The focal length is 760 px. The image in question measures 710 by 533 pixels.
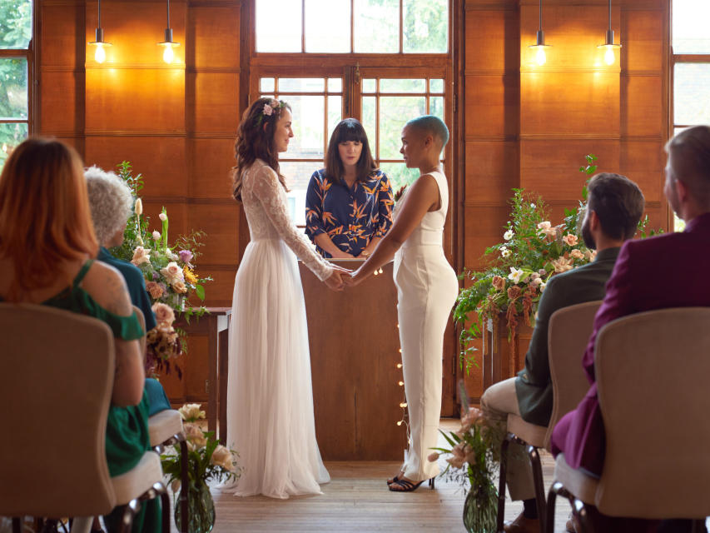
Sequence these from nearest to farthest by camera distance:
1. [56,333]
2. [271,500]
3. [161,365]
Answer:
[56,333], [161,365], [271,500]

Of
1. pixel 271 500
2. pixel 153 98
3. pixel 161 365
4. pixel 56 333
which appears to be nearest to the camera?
pixel 56 333

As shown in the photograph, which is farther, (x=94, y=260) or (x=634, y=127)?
(x=634, y=127)

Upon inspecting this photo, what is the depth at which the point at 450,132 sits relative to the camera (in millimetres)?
5867

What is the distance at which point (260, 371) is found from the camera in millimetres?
3608

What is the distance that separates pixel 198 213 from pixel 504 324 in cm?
284

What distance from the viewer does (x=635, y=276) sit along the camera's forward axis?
1.76m

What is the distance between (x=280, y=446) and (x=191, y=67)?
3.41 m

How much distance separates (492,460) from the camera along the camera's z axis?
279 cm

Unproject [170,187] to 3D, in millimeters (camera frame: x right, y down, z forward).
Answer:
(-1399, -595, 5762)

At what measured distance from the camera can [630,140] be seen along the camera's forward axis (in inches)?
230

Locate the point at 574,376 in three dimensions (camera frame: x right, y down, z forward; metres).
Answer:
(0.65, 0.33, 2.24)

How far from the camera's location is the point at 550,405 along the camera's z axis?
236 centimetres

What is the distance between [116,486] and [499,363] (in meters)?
2.56

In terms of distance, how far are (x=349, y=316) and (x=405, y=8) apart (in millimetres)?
2898

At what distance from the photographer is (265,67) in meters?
5.90

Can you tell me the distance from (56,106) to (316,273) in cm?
317

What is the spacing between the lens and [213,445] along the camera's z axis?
9.28 ft

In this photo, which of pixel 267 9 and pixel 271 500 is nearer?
pixel 271 500

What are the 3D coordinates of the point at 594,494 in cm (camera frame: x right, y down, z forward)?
(58, 56, 185)

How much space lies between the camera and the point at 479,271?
581cm

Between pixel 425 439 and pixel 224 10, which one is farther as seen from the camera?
pixel 224 10

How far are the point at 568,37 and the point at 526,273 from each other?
9.00 ft
